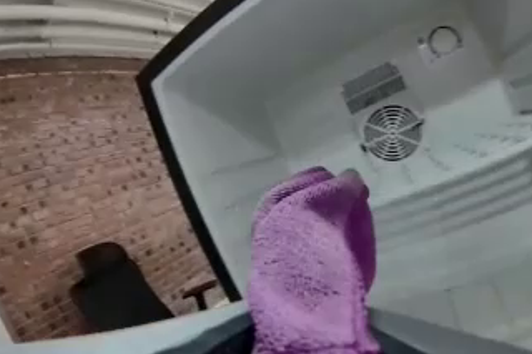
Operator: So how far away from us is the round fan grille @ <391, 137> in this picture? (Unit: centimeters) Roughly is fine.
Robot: 32 cm or so.
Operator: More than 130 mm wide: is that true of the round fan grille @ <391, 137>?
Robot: No.
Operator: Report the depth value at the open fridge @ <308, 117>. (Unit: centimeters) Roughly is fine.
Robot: It's roughly 38 cm from the lens.
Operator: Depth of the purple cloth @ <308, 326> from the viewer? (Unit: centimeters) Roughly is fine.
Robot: It's about 7 cm away.
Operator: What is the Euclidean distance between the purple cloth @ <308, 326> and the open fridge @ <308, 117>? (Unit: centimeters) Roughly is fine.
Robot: They're about 34 cm apart.
